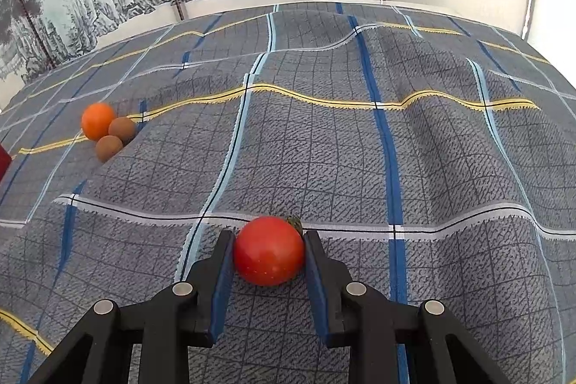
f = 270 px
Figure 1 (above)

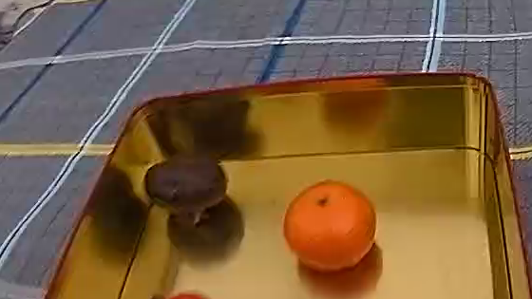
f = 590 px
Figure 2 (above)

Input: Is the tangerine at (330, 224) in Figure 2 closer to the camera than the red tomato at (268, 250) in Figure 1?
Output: No
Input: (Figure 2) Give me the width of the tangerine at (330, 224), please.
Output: 1.5 inches
